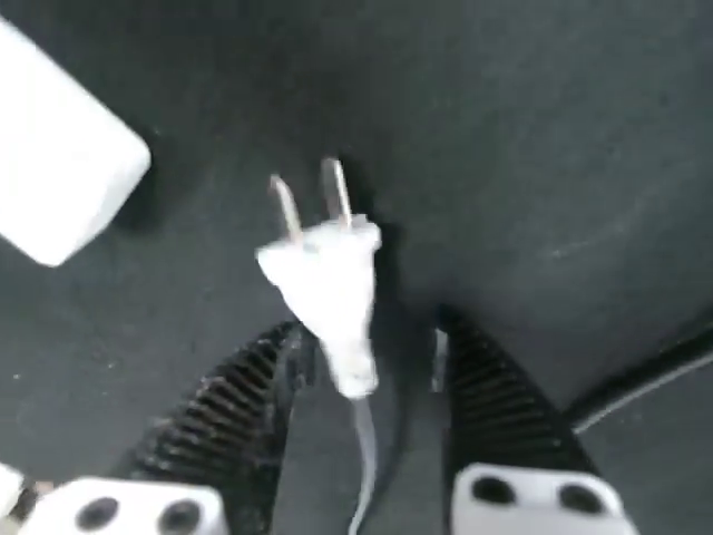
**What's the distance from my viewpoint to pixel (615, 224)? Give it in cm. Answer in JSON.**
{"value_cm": 10.4}

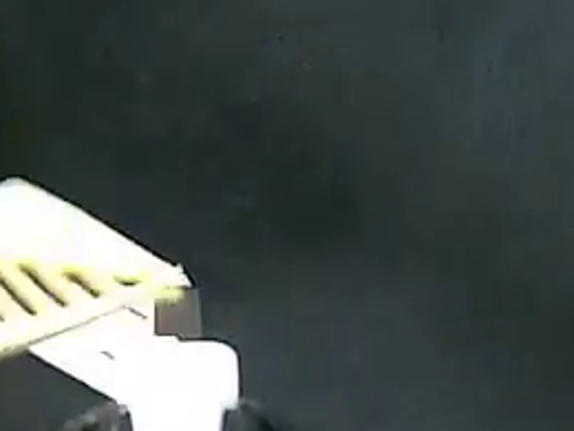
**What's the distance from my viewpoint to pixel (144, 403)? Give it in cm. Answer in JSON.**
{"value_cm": 12.4}

